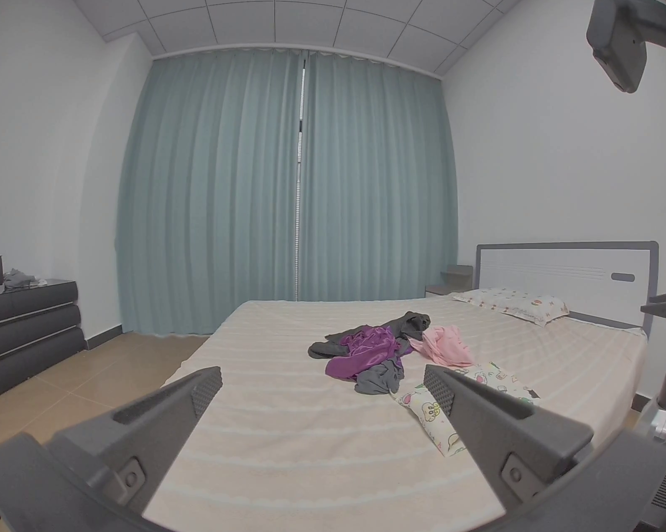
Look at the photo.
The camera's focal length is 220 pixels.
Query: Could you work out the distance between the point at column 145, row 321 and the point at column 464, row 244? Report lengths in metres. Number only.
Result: 3.13
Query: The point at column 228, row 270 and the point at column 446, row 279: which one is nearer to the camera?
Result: point at column 228, row 270
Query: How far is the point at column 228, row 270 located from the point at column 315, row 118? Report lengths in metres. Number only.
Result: 1.54
